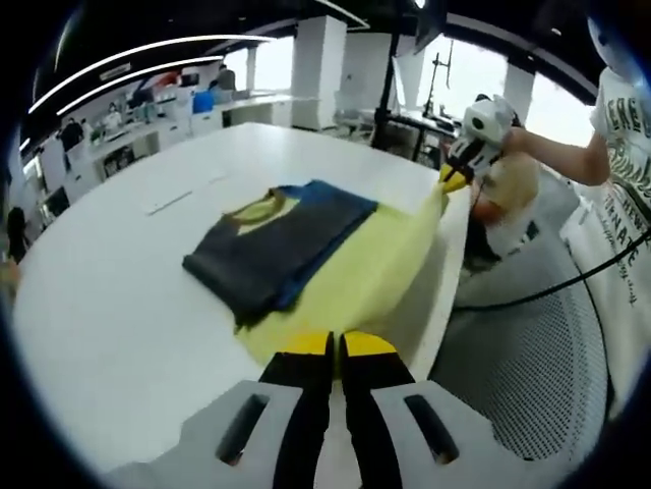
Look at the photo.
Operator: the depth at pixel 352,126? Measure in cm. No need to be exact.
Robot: about 305 centimetres
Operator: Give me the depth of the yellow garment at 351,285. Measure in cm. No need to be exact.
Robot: about 28 centimetres
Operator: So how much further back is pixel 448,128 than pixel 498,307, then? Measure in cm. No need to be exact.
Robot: about 50 centimetres
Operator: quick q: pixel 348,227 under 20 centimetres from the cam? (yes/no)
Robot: no
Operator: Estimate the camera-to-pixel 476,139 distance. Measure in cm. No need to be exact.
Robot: about 27 centimetres
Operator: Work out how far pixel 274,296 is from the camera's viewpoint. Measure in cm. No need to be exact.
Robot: about 24 centimetres
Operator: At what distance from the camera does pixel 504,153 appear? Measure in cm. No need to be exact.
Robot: about 25 centimetres
